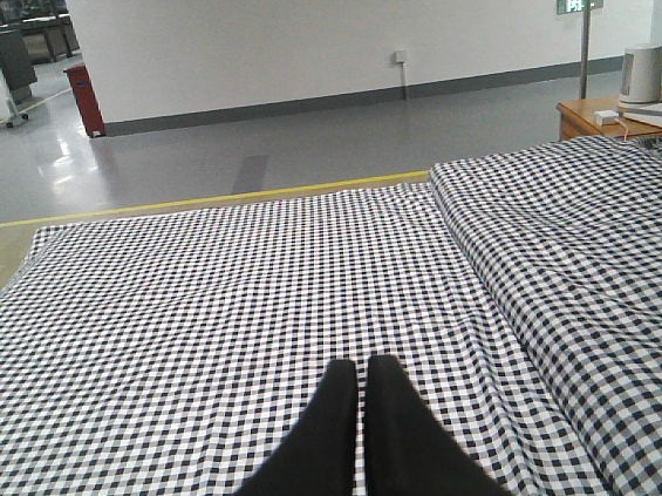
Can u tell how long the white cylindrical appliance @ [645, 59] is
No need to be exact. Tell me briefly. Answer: Roughly 18 centimetres at its longest.
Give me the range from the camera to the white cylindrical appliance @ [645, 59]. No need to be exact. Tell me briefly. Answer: 178 centimetres from the camera.
